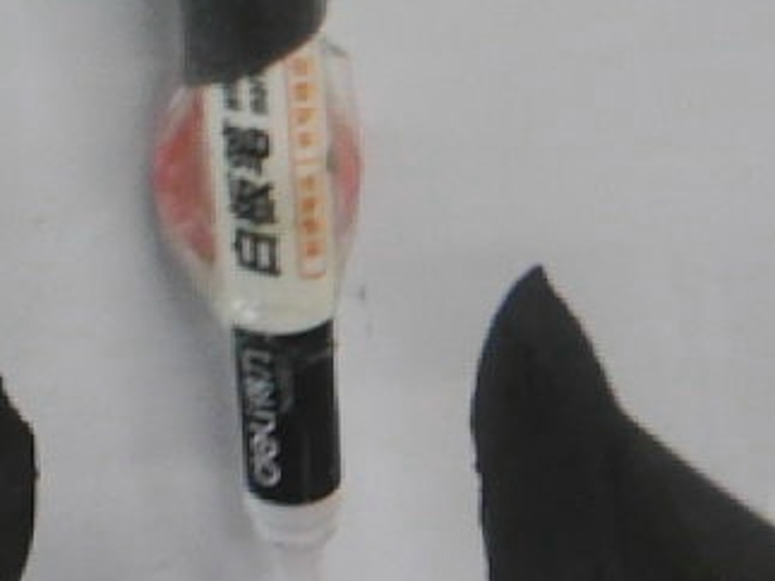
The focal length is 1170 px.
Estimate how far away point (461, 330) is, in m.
0.188
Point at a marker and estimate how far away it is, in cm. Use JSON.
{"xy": [257, 157], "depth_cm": 14.9}
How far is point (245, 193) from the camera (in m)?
0.151
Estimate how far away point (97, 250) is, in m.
0.178
